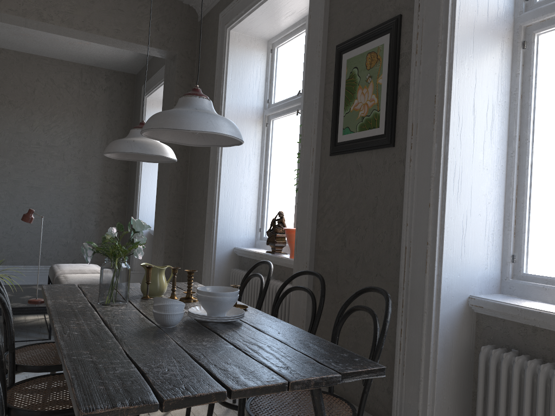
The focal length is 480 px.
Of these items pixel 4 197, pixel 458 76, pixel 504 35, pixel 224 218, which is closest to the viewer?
pixel 458 76

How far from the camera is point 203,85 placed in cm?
466

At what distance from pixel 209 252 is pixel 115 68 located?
451cm

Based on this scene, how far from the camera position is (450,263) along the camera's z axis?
6.38ft

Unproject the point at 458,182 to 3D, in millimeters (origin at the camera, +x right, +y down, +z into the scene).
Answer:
(657, -105, 1964)

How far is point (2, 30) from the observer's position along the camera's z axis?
595 cm

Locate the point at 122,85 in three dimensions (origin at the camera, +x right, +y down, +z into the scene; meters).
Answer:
(-2.73, -1.90, 7.46)

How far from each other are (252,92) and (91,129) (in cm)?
405

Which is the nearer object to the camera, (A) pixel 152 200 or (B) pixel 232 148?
(B) pixel 232 148

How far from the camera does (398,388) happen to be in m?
2.05

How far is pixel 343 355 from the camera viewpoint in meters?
1.62

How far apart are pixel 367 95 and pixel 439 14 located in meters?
0.54

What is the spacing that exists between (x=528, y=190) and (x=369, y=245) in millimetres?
744

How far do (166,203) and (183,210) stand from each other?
7.1 inches

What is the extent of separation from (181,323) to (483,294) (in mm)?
1274

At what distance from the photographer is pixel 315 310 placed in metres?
2.30

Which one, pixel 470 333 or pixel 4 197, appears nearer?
pixel 470 333

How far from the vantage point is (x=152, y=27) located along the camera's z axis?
4693 mm

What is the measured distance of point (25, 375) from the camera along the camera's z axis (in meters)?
3.29

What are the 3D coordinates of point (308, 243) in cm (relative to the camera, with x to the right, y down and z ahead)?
(6, 20, 274)

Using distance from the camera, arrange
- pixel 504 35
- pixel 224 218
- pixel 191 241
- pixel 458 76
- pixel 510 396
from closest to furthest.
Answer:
pixel 510 396 < pixel 458 76 < pixel 504 35 < pixel 224 218 < pixel 191 241

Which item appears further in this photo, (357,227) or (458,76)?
(357,227)

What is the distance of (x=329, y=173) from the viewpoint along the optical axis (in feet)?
8.74
